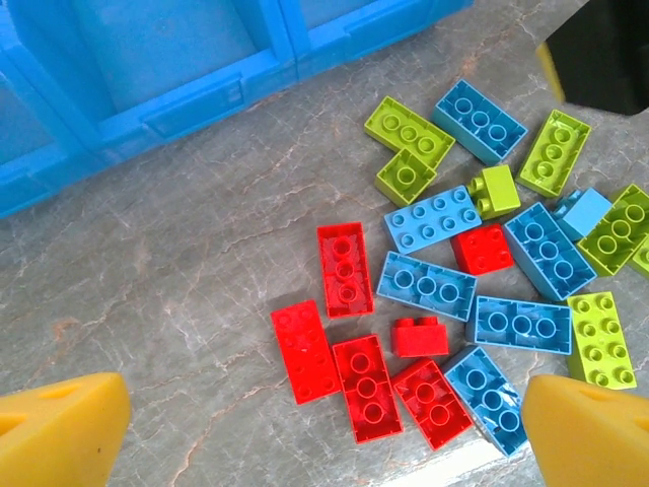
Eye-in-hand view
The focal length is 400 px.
If you cropped inward from the left edge of this photo, which would be cut off first, the red lego at (370, 401) or the blue brick at (488, 132)?
Options: the red lego | the blue brick
-> the red lego
To put a marker next to the blue brick at (488, 132) on the side nearest the red lego at (370, 401), should it go on the left or right of the blue brick at (488, 132) in the photo?
Options: right | left
-> left
Scrolling through this picture from its lower end, which of the light blue lego at (444, 215) or the red lego at (370, 401) do you come across first?
Options: the red lego | the light blue lego
-> the red lego
Trimming the picture strip by strip from its top, does the blue brick at (488, 132) survive longer than the light blue lego at (444, 215)?
Options: no | yes
-> no
